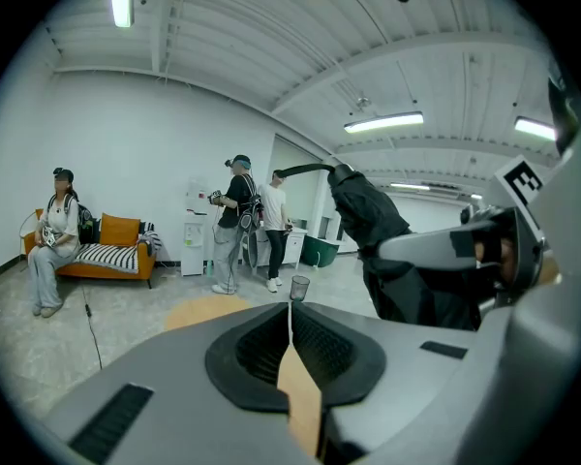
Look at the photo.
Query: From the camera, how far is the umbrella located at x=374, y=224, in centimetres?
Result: 12.4 centimetres
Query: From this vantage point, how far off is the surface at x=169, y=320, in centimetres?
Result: 52.8 centimetres
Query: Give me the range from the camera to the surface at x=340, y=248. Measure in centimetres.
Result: 455.4 centimetres
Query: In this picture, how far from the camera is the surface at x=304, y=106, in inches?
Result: 79.3 inches
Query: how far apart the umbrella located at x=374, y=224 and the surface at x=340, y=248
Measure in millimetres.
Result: 4713 millimetres
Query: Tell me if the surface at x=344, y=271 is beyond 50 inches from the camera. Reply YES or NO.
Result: YES
